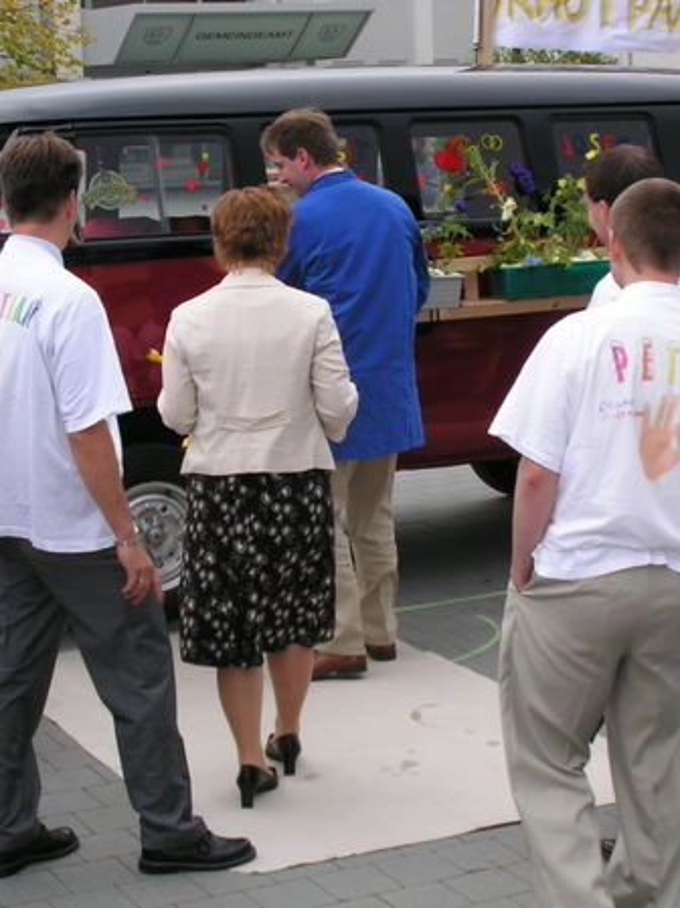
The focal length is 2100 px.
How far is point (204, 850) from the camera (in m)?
5.02
